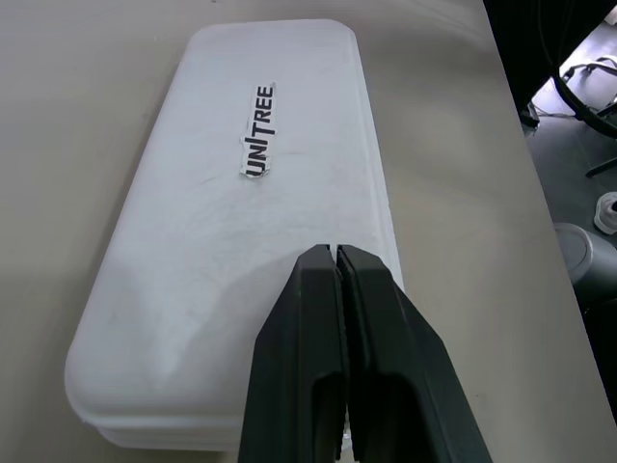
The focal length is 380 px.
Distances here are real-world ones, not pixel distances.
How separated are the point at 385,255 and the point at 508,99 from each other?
0.205 metres

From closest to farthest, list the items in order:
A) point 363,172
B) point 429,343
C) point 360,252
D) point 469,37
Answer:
1. point 429,343
2. point 360,252
3. point 363,172
4. point 469,37

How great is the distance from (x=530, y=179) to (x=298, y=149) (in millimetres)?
148

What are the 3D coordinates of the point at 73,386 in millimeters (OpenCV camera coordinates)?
(-51, 34, 83)

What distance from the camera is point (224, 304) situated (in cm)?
9.4

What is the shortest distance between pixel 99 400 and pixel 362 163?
0.097m

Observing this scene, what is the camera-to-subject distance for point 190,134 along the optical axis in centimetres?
13.0

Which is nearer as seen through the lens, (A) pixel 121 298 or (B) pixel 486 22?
(A) pixel 121 298

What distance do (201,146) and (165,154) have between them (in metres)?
0.012

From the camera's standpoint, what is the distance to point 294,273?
8.2 cm

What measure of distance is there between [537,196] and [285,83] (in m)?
0.145

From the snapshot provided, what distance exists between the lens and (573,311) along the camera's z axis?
0.150 meters

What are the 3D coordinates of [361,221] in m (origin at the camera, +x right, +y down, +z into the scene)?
(0.015, -0.003, 0.111)

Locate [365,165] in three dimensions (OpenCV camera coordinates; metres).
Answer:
(0.019, -0.022, 0.125)

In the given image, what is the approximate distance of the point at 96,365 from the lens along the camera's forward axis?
0.084m

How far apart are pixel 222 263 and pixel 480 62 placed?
0.851 feet

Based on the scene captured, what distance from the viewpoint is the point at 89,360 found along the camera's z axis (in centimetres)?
8.5

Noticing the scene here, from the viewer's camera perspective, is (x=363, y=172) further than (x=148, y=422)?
Yes

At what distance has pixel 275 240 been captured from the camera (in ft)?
0.346

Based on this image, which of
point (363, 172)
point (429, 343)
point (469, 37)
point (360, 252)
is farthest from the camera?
point (469, 37)

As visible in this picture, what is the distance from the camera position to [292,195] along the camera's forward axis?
0.115m

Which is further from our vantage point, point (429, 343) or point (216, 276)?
point (216, 276)

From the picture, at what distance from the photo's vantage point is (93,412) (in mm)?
81
